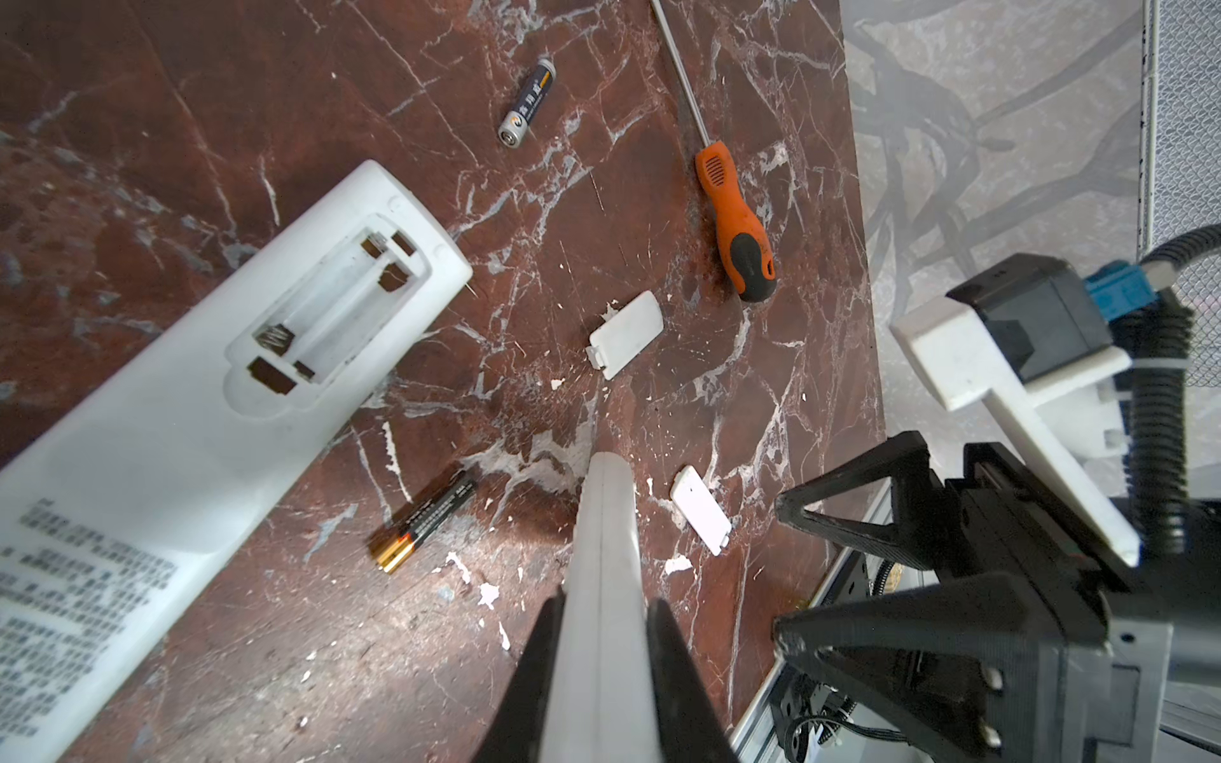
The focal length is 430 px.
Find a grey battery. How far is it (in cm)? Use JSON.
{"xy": [519, 117], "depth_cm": 18.9}
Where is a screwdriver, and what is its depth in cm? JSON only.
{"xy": [744, 245], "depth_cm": 28.2}
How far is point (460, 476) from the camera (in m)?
0.18
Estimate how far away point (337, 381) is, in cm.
13.7
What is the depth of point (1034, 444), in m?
0.14
